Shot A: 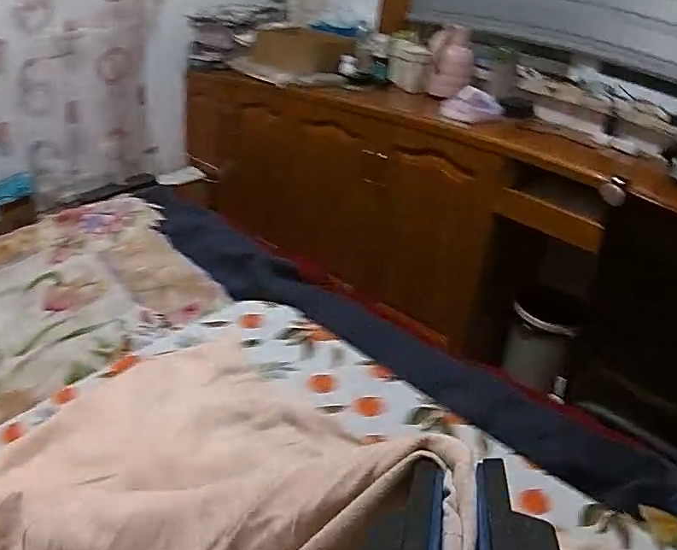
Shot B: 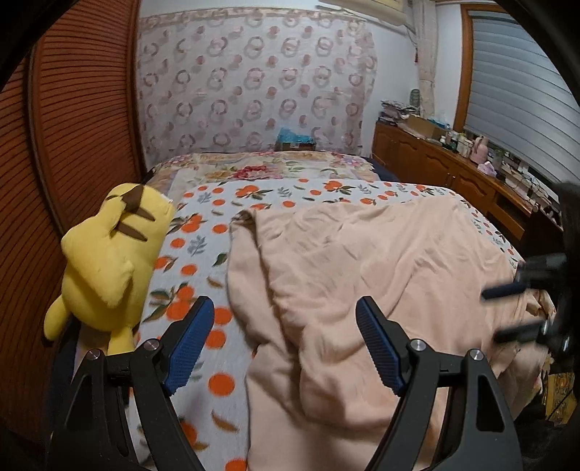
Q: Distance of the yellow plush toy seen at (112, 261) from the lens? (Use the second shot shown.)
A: 32.7 cm
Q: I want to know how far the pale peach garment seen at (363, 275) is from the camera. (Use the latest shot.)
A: 22.4 cm
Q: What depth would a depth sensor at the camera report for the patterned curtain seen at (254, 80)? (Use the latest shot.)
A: 156.8 cm
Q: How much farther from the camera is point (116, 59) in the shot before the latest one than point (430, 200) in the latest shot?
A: 141.8 cm
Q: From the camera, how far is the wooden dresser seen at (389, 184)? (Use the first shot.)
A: 149.0 cm
